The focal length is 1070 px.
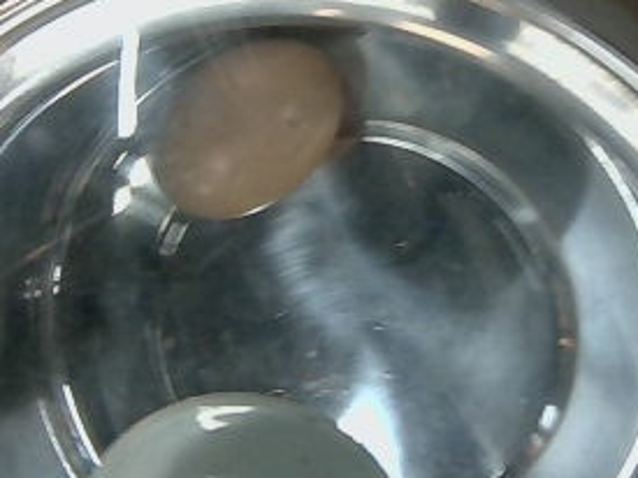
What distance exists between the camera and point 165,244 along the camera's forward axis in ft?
1.11

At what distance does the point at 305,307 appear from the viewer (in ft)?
1.13

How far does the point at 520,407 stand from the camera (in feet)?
1.09

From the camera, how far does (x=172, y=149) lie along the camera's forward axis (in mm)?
312

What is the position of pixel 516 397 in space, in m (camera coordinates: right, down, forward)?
(0.061, 0.049, 0.333)

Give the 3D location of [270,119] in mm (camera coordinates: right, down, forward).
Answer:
(-14, -34, 303)

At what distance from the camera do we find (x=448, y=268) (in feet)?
1.08

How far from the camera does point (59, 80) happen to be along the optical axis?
11.10 inches

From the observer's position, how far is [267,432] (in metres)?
0.27

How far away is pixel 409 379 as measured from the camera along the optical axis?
0.34 meters

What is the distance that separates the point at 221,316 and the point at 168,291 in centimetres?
1.9

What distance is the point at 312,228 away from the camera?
1.097 feet

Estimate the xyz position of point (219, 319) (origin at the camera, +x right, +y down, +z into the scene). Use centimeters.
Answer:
(-3.1, 2.5, 34.8)

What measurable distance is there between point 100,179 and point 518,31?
0.14 meters
